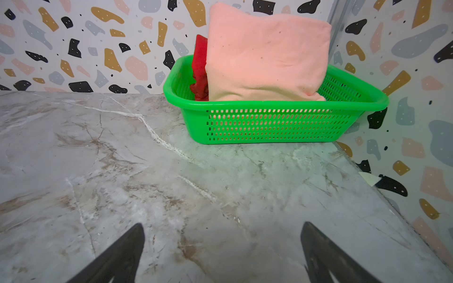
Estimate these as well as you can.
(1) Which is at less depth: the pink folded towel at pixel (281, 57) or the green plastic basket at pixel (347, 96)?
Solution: pink folded towel
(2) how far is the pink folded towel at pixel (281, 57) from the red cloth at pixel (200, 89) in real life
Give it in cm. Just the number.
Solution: 16
